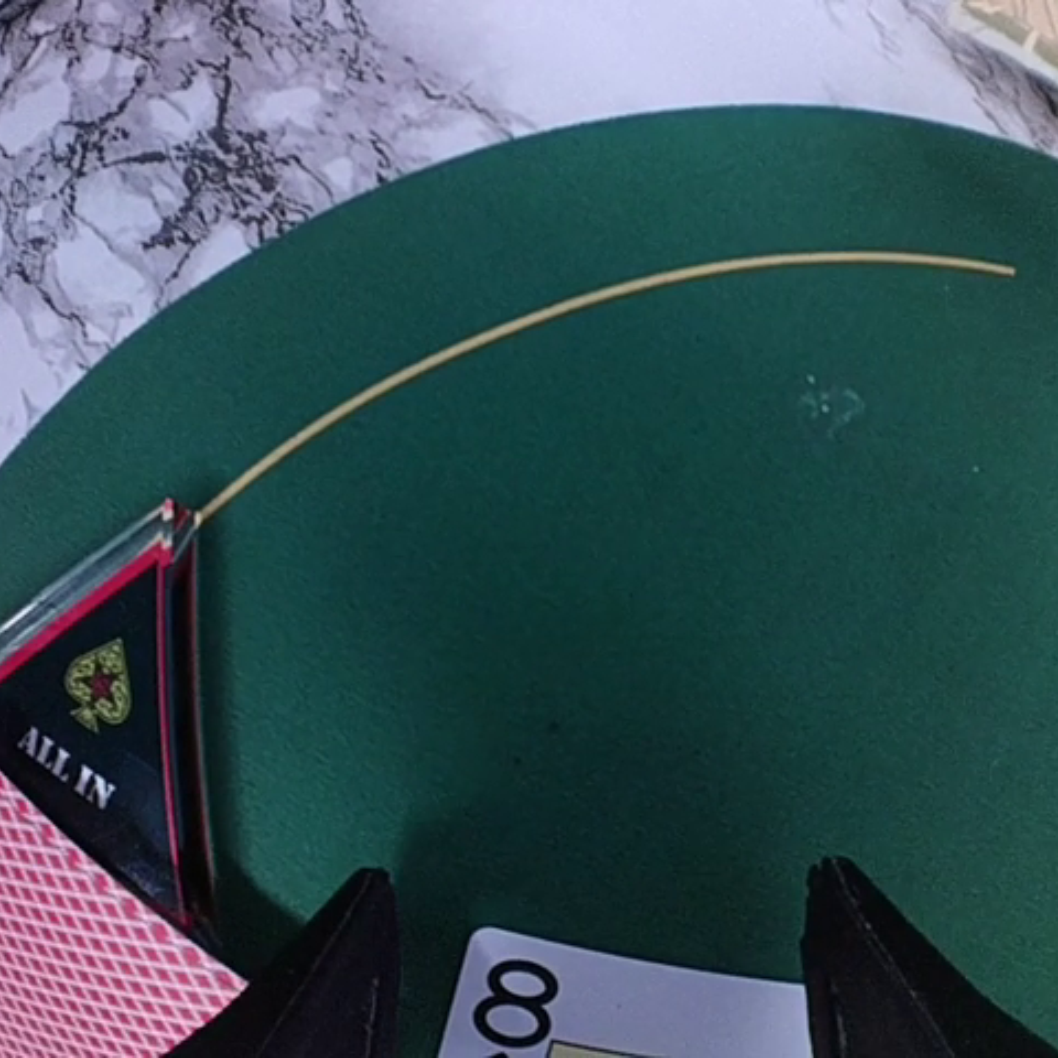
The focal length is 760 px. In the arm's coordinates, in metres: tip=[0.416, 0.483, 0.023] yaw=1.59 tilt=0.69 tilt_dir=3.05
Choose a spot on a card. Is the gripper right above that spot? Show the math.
Card: pixel (534, 997)
Going straight down, the gripper lands at: (600, 897)
Error right in the picture ≈ -0.010 m
Error up in the picture ≈ -0.016 m
Picture right, in the arm's axes = (cos(yaw), sin(yaw)) = (cos(1.59), sin(1.59)) = (-0.019, 1.000)
Picture up, in the arm's axes = (-sin(yaw), cos(yaw)) = (-1.000, -0.019)
Move = error right × picture right + error up × picture up = -0.010 × (-0.019, 1.000) + (-0.016) × (-1.000, -0.019) = (0.016, -0.010) m
New position = tip + move = (0.416, 0.483) + (0.016, -0.010) = (0.432, 0.473) m
Length of the move = √(0.016² + (-0.010)²) = 0.019 m
Lined up (within 0.02 m)? 0.019 < 0.02, so yes
